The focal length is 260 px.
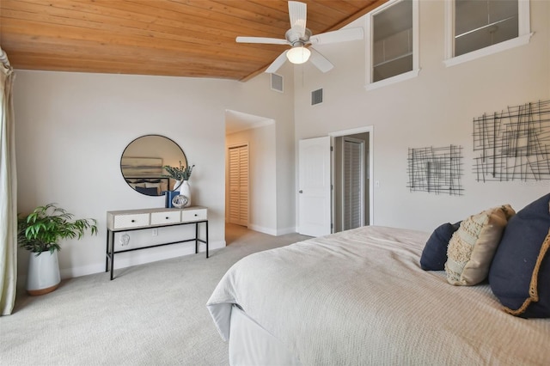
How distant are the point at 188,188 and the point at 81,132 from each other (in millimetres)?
1442

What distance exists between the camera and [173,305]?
238cm

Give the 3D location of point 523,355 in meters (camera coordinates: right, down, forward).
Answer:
(0.69, 0.47, 0.71)

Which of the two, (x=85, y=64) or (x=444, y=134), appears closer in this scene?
(x=85, y=64)

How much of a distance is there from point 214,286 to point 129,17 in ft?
8.76

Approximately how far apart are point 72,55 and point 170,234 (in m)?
2.44

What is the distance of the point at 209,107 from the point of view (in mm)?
4133

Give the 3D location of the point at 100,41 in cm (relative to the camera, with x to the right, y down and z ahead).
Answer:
(-164, -133, 242)

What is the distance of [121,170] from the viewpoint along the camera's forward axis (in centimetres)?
340

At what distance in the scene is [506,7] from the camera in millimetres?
3258

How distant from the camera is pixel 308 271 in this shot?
131 cm

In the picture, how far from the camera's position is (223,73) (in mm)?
3844

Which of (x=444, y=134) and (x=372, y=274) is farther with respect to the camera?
(x=444, y=134)

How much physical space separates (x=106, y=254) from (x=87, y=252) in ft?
0.68

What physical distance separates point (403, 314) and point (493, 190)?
319cm

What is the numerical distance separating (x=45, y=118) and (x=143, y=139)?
3.33 ft

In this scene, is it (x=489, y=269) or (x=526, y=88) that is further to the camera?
(x=526, y=88)

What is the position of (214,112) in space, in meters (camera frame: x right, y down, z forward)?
(-0.99, -1.14, 4.19)

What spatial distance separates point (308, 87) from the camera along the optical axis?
17.5 ft

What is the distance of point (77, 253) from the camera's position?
10.3ft

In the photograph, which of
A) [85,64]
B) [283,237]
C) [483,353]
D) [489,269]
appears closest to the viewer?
[483,353]

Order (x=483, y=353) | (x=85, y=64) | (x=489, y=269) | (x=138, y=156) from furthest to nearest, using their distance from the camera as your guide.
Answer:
(x=138, y=156), (x=85, y=64), (x=489, y=269), (x=483, y=353)

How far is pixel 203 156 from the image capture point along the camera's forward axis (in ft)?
13.4
